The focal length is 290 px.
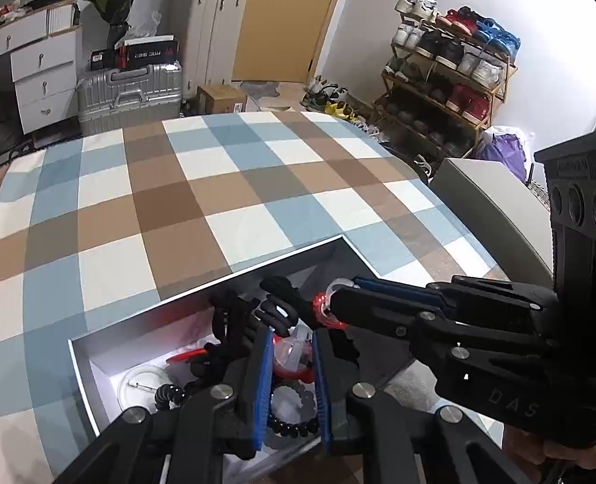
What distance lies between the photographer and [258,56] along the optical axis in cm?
178.5

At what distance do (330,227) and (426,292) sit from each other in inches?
6.77

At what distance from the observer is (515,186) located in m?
0.496

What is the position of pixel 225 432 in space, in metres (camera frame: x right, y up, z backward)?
(-0.019, -0.050, -0.062)

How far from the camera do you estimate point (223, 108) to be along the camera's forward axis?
3.869ft

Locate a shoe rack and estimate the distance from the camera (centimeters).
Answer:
(449,76), 113.0 centimeters

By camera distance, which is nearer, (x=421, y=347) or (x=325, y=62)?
(x=421, y=347)

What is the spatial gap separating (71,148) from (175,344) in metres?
0.341

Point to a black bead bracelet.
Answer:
(290, 428)

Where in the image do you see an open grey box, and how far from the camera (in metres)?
(217, 285), 0.146 metres

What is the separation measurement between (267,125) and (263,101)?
140.3 cm

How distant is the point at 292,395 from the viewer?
169 mm

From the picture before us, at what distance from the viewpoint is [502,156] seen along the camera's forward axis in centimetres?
101.1

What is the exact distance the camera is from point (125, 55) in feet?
2.628

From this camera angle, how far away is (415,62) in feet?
4.191

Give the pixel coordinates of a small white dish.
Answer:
(142, 387)

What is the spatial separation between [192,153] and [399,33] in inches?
57.62

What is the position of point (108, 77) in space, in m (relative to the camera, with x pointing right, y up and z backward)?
(-0.741, 0.682, -0.807)

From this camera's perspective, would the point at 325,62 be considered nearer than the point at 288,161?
No

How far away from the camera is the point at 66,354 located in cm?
14.1

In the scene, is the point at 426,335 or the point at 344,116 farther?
the point at 344,116
